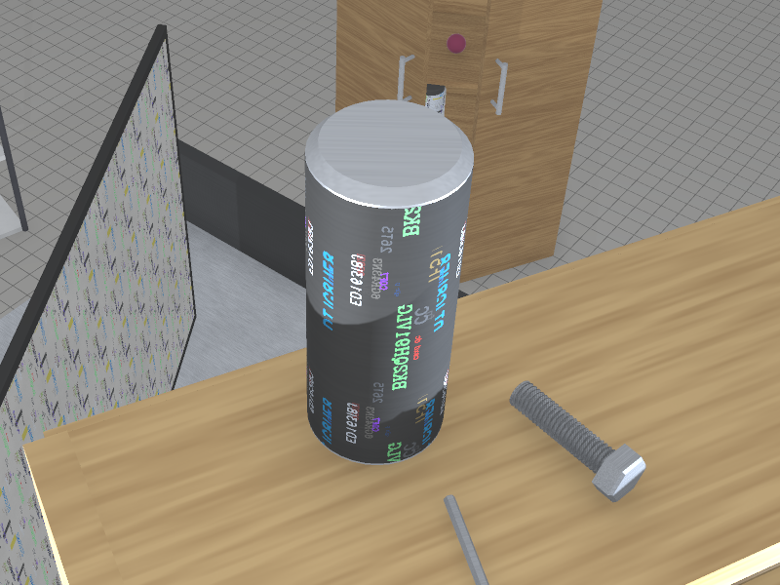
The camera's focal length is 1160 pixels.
how far away is pixel 257,496 from the camera in this shot
No need to be exact.
Answer: 17 in.
how far between the can at pixel 382,275 and the bolt at pixel 581,443
No need to be exact.
Answer: 5 in.
Is the can at pixel 382,275 less than 8 in away from where the picture was taken?
Answer: No.
So how far away from us is the bolt at pixel 581,443 in this picture? No need to be exact.
Answer: 17 in.
Is pixel 329,292 at less than 20 in from the camera?
Answer: Yes.
Could you tell me how far apart pixel 638,161 and pixel 257,496 really are? No need to be exact.
Answer: 108 in.
How far is pixel 638,161 from where the picture was taken? No need to be exact.
Answer: 120 in.
Is the distance from the camera to pixel 112,285 greater than the distance to pixel 186,378?
Answer: No.
